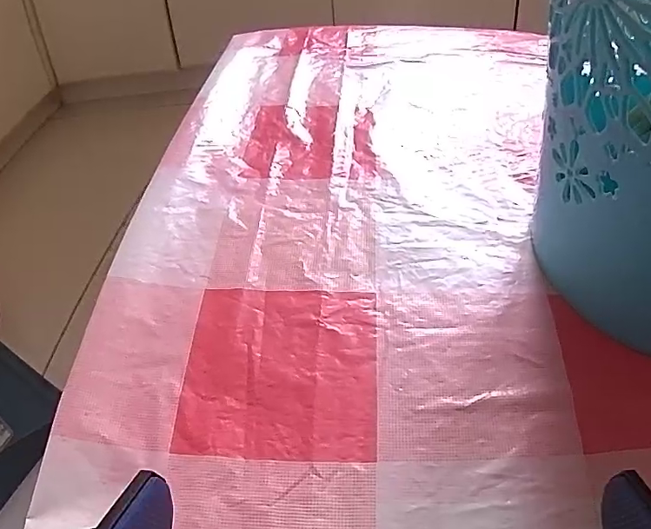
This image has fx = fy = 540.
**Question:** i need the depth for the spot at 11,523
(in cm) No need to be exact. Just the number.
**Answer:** 54

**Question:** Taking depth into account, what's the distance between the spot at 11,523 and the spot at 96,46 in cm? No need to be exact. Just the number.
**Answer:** 107

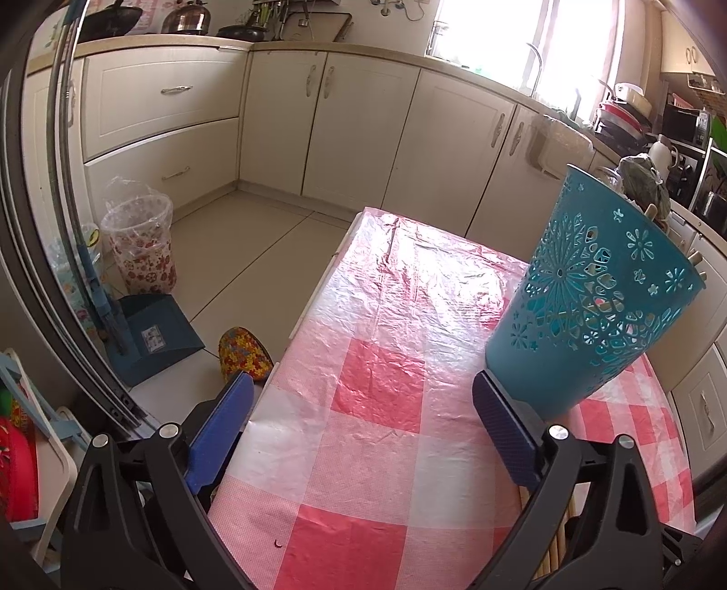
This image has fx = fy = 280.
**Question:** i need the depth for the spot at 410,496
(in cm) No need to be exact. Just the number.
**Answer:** 12

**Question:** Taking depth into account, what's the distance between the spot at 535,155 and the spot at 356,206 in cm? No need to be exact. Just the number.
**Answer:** 78

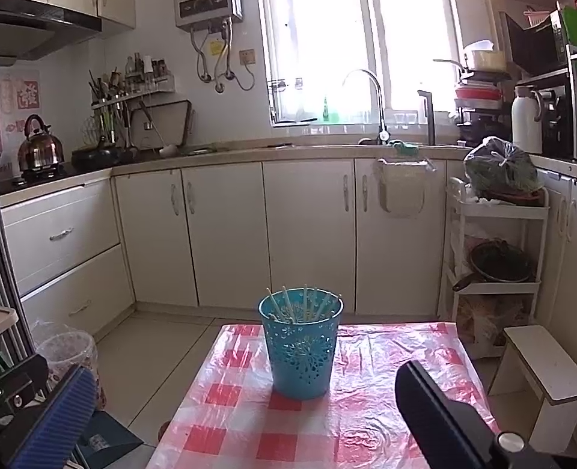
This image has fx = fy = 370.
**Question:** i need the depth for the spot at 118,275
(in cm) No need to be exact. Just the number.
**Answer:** 169

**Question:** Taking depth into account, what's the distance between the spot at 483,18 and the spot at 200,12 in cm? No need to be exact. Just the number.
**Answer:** 157

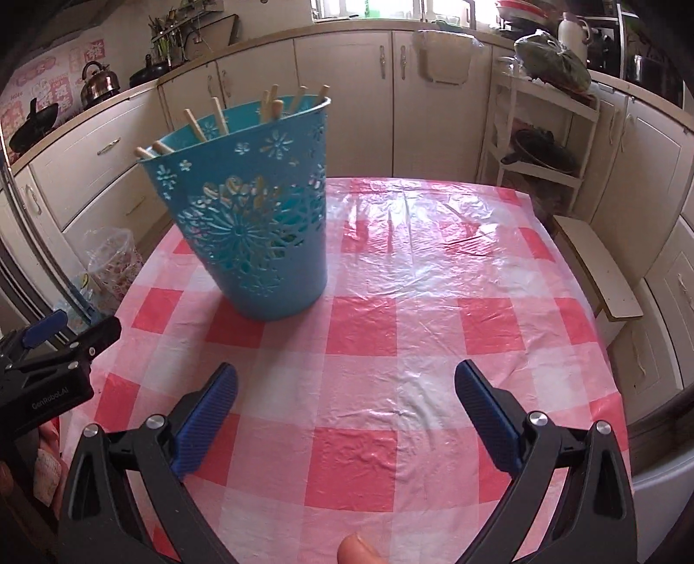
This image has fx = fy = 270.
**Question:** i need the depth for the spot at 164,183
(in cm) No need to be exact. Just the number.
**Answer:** 12

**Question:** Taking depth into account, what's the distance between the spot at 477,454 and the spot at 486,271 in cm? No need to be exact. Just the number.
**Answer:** 18

